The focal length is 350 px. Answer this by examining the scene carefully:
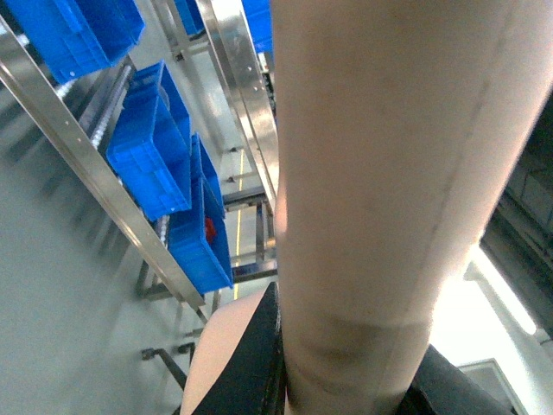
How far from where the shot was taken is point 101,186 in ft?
3.55

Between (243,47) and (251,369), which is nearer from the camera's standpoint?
(251,369)

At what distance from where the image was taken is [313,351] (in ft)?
0.21

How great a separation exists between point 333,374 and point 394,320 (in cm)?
1.6

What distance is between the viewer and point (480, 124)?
4.3 cm

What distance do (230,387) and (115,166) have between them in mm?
1239

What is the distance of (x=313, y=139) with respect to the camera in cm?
4.7

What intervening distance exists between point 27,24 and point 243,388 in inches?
44.90

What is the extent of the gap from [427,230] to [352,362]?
2.7 centimetres

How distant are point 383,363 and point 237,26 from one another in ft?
2.99

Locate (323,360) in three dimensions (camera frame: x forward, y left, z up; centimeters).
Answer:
(6.3, -0.7, -2.7)

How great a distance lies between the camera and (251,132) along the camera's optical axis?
97.7 centimetres

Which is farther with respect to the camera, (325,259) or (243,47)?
(243,47)

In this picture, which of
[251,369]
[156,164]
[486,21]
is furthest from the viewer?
[156,164]

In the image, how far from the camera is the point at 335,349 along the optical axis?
0.200 ft

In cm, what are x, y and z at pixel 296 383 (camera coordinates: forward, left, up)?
(7.0, -0.3, -3.4)

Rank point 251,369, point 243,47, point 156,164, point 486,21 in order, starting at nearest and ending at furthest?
point 486,21 → point 251,369 → point 243,47 → point 156,164

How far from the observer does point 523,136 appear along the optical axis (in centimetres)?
4.7

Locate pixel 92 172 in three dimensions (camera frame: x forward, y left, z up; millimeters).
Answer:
(1041, 572, 120)

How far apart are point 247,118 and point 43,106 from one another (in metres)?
0.52

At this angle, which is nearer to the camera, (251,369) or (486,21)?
(486,21)

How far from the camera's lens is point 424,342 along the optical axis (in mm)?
61

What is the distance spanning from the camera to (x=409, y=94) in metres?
0.04
